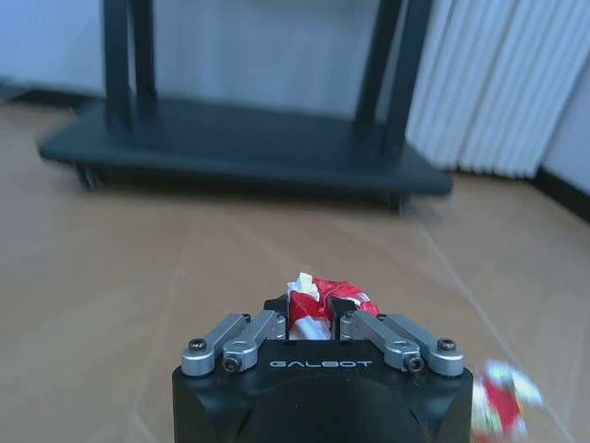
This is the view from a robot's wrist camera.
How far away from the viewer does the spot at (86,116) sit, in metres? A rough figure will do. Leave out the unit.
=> 0.69
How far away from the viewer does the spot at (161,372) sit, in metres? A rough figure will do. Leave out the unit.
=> 0.35
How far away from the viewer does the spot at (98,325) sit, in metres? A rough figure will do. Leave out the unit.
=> 0.38
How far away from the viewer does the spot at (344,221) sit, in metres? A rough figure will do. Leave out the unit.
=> 0.66
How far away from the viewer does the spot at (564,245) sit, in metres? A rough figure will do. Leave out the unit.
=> 0.71
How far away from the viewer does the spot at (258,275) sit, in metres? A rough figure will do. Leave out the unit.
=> 0.50
